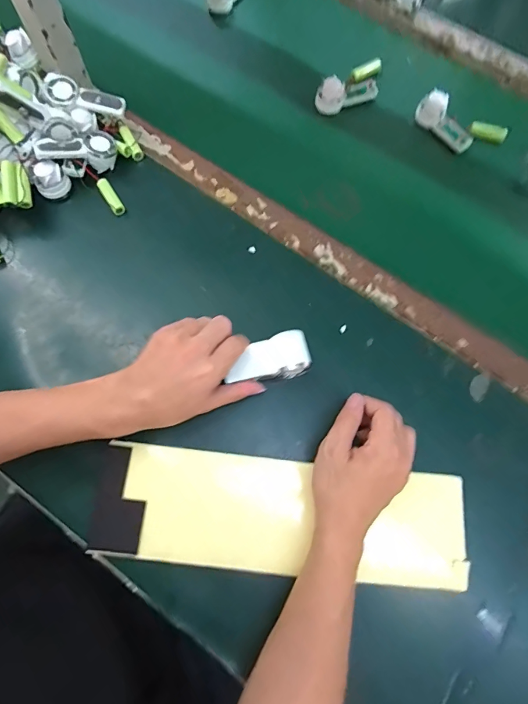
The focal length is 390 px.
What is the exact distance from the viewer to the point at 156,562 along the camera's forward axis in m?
0.384

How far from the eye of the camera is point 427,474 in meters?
0.421

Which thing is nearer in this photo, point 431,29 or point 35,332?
point 35,332

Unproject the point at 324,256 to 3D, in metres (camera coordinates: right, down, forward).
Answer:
(0.076, -0.120, 0.491)

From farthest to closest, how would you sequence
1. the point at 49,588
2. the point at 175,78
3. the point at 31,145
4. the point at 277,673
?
the point at 175,78
the point at 31,145
the point at 49,588
the point at 277,673

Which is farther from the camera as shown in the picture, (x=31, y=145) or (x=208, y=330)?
(x=31, y=145)

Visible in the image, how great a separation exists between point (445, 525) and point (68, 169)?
604 mm

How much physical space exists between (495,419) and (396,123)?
44.0 centimetres

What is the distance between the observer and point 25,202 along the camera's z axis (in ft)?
1.532

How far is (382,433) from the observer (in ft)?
1.185

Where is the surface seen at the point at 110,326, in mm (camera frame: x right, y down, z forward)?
(-179, -30, 459)

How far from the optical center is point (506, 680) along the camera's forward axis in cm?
36.6

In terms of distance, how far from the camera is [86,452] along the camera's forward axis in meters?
0.439

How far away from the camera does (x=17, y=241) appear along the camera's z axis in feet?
1.622

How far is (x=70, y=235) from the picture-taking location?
1.636 ft

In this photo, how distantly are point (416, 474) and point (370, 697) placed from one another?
0.675 ft

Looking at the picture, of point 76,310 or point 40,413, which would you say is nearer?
point 40,413

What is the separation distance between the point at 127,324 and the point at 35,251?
16.1cm

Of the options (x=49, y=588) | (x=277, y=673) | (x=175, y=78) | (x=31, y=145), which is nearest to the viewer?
(x=277, y=673)

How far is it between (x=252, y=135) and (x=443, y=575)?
2.122 feet

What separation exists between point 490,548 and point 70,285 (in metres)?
0.549

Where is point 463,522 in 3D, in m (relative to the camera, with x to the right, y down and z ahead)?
(0.205, 0.175, 0.403)

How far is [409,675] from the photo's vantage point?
368mm
